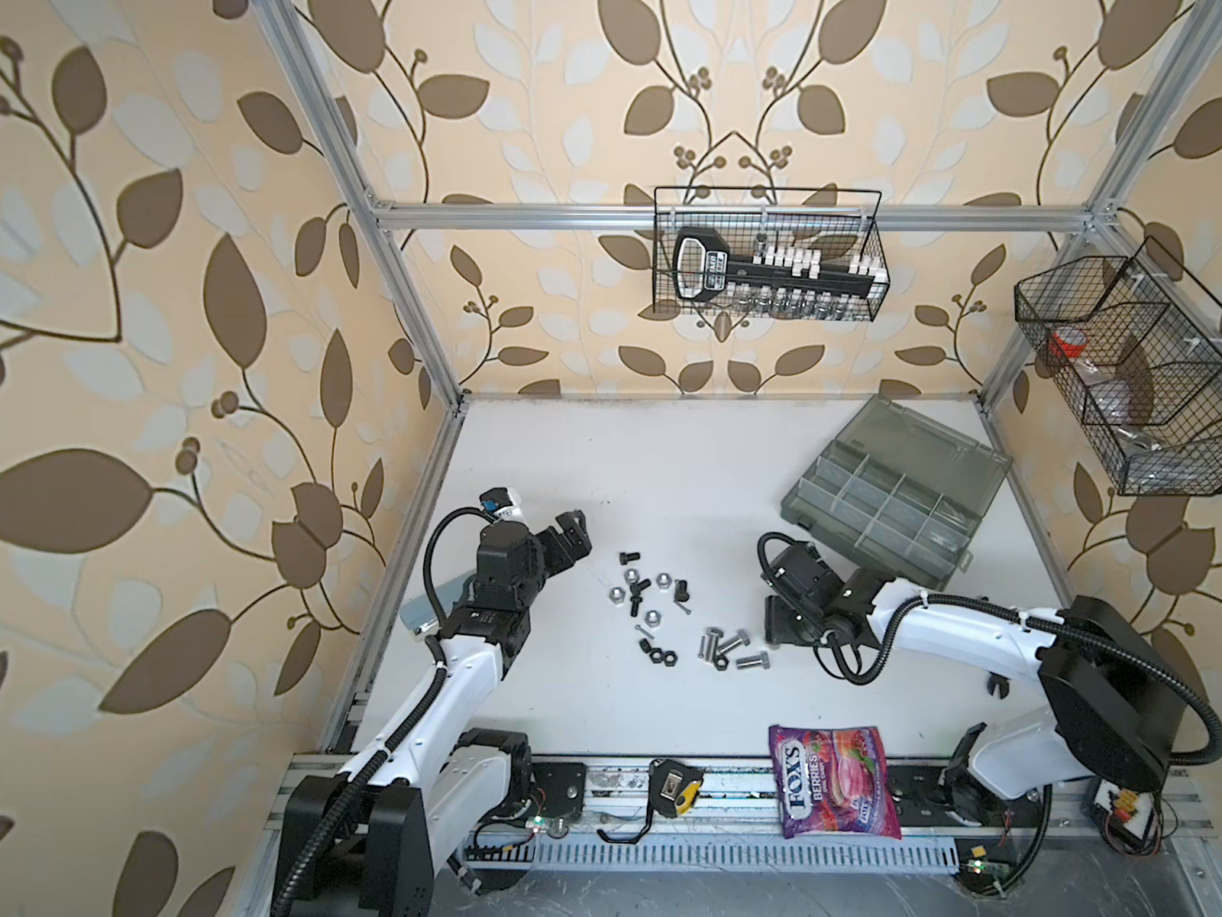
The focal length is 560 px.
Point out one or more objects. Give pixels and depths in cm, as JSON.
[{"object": "black hex nut pair", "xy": [657, 656], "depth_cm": 87.5}, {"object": "grey plastic organizer box", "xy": [900, 490], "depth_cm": 105.9}]
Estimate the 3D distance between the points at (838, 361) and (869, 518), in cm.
37.9
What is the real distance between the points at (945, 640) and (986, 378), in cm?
86.6
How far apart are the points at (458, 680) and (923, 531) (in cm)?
76.4
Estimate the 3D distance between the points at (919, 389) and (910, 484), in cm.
29.7
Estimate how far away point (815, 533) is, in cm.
99.6
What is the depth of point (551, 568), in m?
0.769
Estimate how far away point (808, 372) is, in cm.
121.9
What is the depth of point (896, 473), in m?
1.039
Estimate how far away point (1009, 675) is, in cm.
49.9
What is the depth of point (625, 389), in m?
1.252
